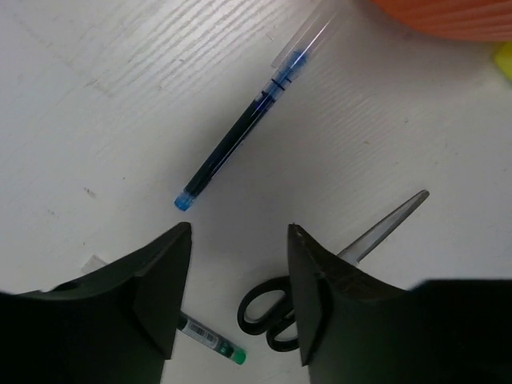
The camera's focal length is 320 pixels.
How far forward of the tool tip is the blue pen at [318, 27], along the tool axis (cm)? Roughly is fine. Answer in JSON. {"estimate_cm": 8}
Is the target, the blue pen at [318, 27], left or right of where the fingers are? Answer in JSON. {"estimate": "right"}
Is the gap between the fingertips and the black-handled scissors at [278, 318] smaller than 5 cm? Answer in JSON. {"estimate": false}
